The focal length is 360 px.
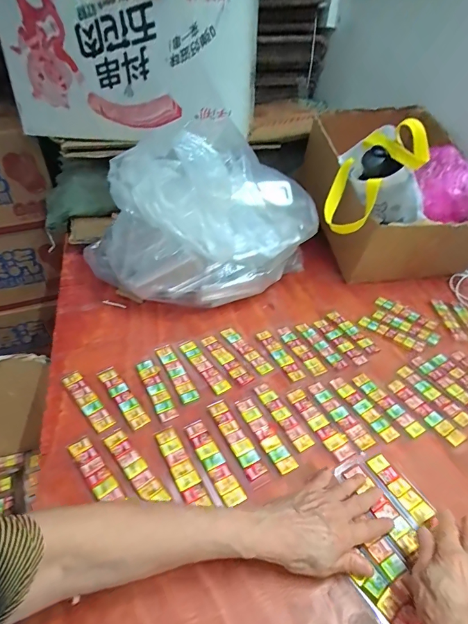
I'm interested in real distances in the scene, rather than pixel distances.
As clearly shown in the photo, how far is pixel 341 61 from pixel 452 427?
135.5cm

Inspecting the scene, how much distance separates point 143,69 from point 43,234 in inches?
25.39

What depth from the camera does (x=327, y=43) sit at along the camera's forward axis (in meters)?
1.279

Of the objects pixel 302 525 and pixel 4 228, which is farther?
pixel 4 228

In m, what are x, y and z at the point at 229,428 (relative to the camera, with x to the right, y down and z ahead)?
(-0.007, 0.160, 0.495)

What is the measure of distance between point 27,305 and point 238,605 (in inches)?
47.26

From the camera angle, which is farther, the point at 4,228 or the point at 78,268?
the point at 4,228

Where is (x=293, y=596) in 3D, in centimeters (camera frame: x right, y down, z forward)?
(6.0, 28.7, 36.2)

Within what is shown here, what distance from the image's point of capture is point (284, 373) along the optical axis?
577 millimetres

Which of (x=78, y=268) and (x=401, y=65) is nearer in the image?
(x=78, y=268)

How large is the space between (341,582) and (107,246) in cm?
63.7

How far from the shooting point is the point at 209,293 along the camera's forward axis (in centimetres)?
64.4

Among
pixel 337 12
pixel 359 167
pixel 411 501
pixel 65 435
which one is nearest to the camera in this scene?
pixel 411 501

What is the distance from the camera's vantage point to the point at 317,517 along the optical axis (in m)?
0.378

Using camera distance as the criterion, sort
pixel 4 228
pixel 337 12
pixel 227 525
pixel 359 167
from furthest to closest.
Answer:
pixel 337 12, pixel 4 228, pixel 359 167, pixel 227 525

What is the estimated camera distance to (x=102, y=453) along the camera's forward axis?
0.459m

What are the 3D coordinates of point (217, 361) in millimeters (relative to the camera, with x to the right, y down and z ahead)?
(-28, 80, 589)

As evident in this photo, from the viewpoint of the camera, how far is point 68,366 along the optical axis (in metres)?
0.564

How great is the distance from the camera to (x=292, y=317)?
26.90 inches

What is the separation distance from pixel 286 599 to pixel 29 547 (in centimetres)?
25.3

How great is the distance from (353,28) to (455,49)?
12.69 inches

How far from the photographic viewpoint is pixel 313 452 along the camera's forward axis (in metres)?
0.477

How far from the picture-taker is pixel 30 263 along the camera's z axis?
3.969 ft
